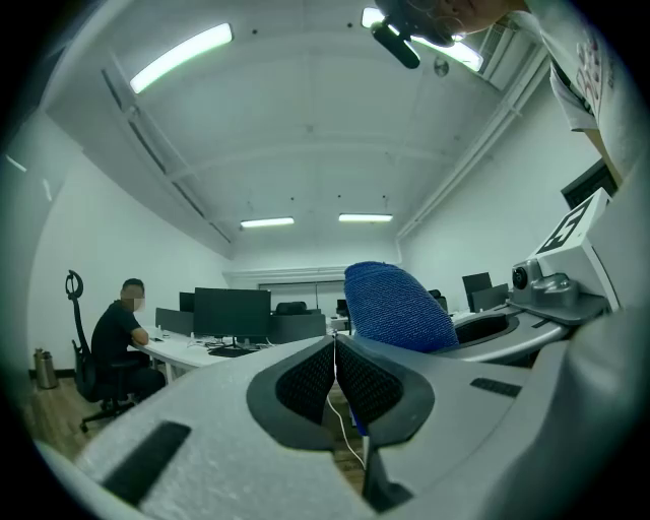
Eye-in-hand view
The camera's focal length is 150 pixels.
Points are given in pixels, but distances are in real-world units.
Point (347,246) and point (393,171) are 226 centimeters apart.
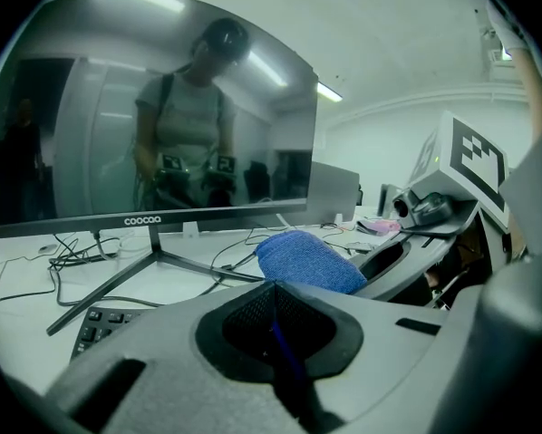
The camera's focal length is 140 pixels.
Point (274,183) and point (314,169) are 28 centimeters apart.
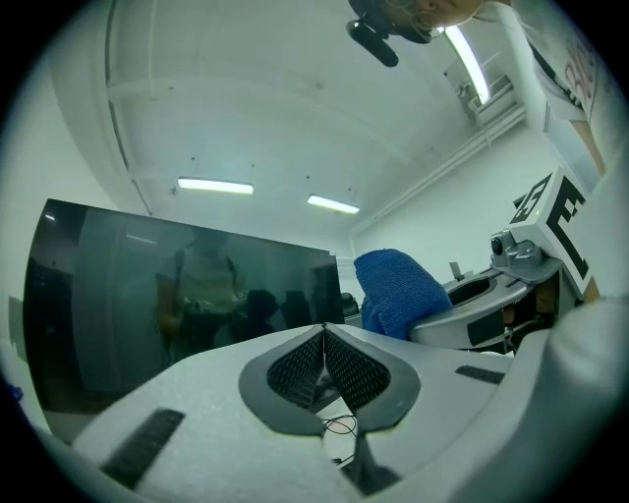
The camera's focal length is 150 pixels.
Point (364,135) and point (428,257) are 252 centimeters apart.
